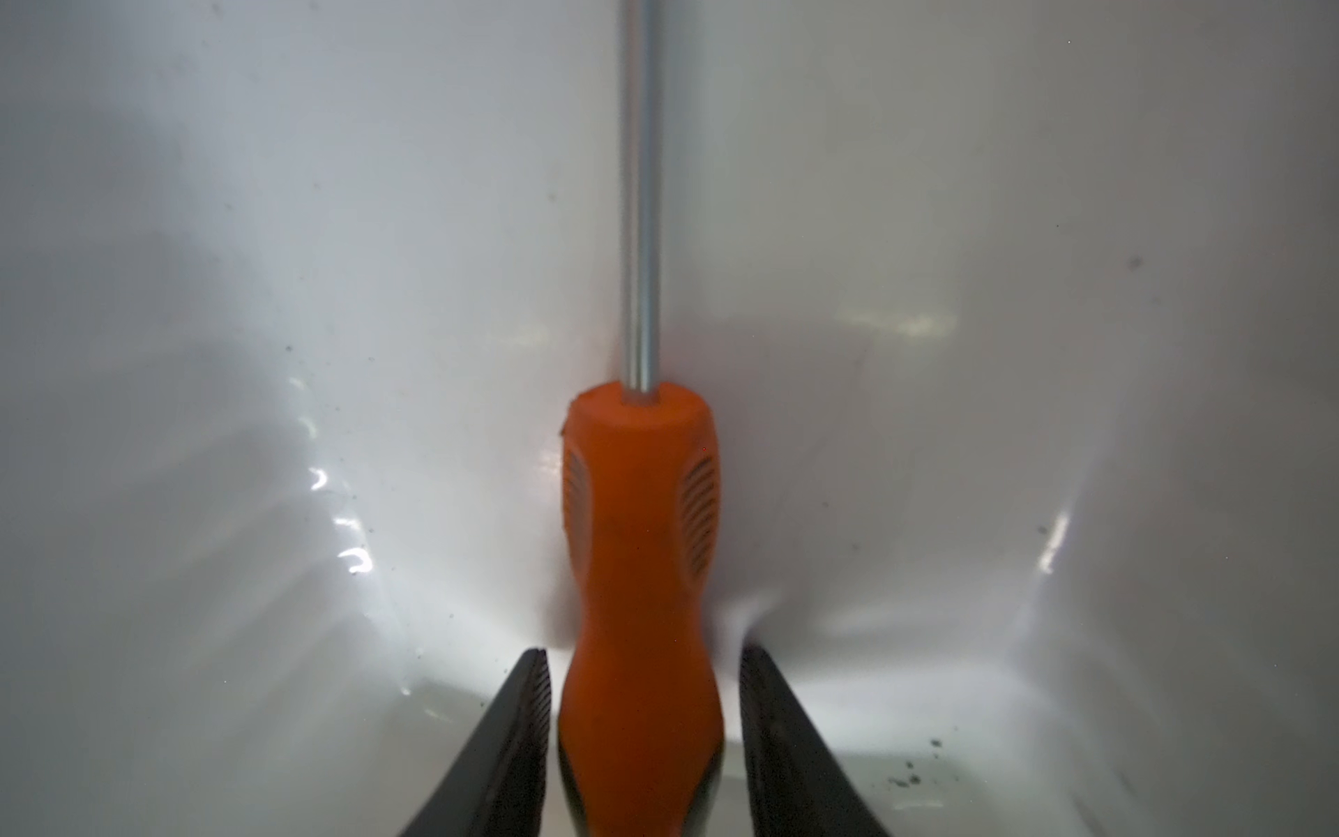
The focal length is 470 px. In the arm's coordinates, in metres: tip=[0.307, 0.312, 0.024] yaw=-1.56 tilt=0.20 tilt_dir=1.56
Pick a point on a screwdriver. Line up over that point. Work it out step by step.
Screwdriver: pixel (639, 716)
Spot straight below the gripper: (651, 675)
Error right in the image ≈ 0.001 m
Error up in the image ≈ 0.012 m, ignoring height (the point only appears below the landing spot because of the viewpoint)
Image right, in the arm's axes = (cos(yaw), sin(yaw)) = (cos(-1.56), sin(-1.56)) = (0.011, -1.000)
Image up, in the arm's axes = (-sin(yaw), cos(yaw)) = (1.000, 0.011)
Move = error right * image right + error up * image up = 0.001 * (0.011, -1.000) + 0.012 * (1.000, 0.011) = (0.012, -0.001) m
Target = tip + move = (0.307, 0.312) + (0.012, -0.001) = (0.319, 0.311) m
Length of the move = sqrt(0.012^2 + (-0.001)^2) = 0.012 m
Lined up to begin with (within 0.02 m)? 0.012 < 0.02, so yes
